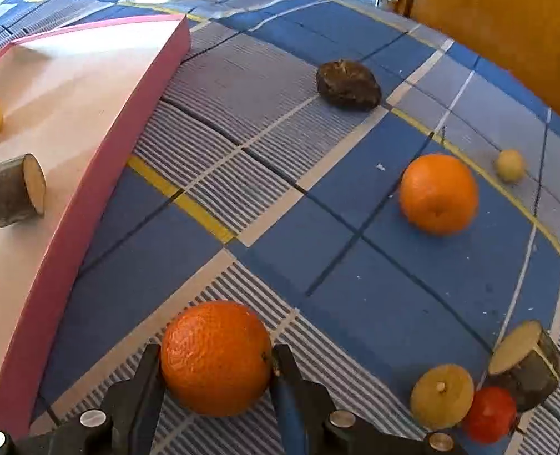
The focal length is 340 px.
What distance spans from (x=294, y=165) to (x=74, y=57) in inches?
8.69

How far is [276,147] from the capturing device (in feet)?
0.609

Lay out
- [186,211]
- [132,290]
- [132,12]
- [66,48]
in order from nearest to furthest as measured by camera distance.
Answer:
[132,290], [186,211], [66,48], [132,12]

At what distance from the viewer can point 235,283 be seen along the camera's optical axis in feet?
0.460

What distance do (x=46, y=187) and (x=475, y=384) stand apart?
241mm

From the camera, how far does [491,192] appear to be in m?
0.194

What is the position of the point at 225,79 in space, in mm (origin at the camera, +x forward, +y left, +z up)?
(216, 33, 102)

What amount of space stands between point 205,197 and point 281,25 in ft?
0.673

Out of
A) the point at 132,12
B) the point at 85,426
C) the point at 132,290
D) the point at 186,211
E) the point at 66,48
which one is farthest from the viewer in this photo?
the point at 132,12

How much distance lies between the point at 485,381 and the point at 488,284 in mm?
52

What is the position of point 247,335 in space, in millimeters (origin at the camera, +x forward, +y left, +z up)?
(97, 9, -32)

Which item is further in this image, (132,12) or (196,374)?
(132,12)

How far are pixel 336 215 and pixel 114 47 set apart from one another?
227mm

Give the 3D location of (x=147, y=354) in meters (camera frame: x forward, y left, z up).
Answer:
(0.098, 0.042, -0.041)

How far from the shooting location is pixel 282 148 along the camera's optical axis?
0.186 metres

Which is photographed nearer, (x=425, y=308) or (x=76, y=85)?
(x=425, y=308)

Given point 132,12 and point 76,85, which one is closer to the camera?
point 76,85

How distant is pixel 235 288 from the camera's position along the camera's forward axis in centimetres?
13.9

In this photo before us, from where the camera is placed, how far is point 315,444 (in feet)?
0.224

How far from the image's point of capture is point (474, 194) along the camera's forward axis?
0.485ft

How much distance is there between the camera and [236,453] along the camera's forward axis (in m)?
0.103

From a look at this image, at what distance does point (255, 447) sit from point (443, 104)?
26.1 cm

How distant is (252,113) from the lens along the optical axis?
0.199m
